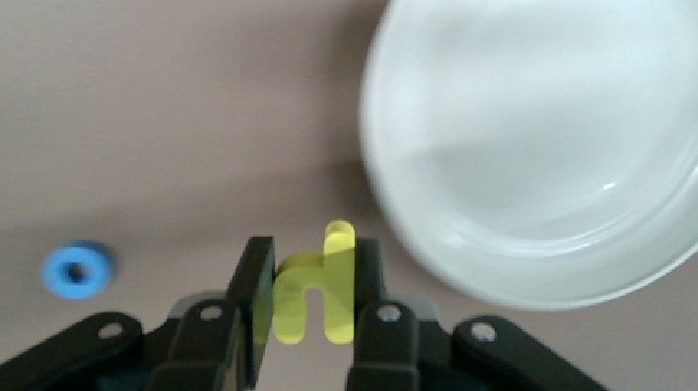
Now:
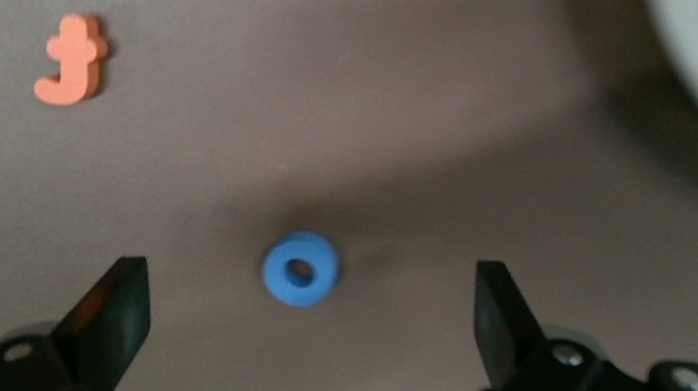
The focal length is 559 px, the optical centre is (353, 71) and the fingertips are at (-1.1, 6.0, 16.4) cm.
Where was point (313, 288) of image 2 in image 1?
[87, 285]
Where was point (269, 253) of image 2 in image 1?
[49, 256]
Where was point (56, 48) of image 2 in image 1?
out of view
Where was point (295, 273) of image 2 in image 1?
[71, 272]
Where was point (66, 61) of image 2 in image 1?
out of view
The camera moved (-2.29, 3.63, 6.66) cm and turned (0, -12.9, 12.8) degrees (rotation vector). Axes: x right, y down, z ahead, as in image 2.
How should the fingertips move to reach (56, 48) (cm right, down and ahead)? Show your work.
Same point in image 1: out of view, so can't triangulate
Estimated depth ~ 18.3 cm
Right of the camera = (x - centre x) * depth / focal length = (56 - 353) * 18.3 / 559 = -9.7 cm
Down from the camera = (y - centre y) * depth / focal length = (48 - 71) * 18.3 / 559 = -0.8 cm
Offset = (right, down, depth) - fingertips = (-9.7, -0.8, 18.3) - (-1.1, 6.0, 16.4) = (-8.6, -6.8, 1.9) cm
Is that point where the fingertips would close? no
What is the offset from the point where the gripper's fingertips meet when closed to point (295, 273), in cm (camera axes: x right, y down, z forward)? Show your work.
Same point in image 1: (71, 272)
Lens distortion: small, but the shift is too small to rely on once the turn is undone
Estimated depth ~ 19.9 cm
Right of the camera = (x - centre x) * depth / focal length = (295 - 353) * 19.9 / 559 = -2.1 cm
Down from the camera = (y - centre y) * depth / focal length = (273 - 71) * 19.9 / 559 = 7.2 cm
Offset = (right, down, depth) - fingertips = (-2.1, 7.2, 19.9) - (-1.1, 6.0, 16.4) = (-1.0, 1.2, 3.5) cm
Is that point where the fingertips would close? no
